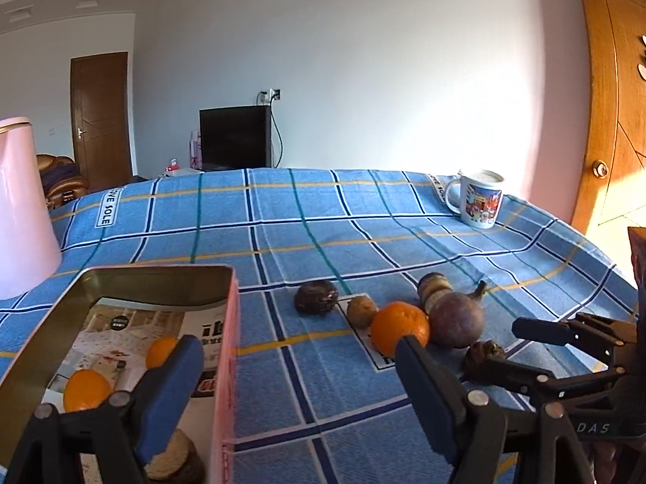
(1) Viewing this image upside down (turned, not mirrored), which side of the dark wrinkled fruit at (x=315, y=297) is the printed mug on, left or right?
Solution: left
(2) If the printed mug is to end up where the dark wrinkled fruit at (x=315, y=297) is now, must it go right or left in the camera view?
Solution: left
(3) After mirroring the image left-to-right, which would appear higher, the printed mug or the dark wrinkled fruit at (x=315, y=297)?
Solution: the printed mug
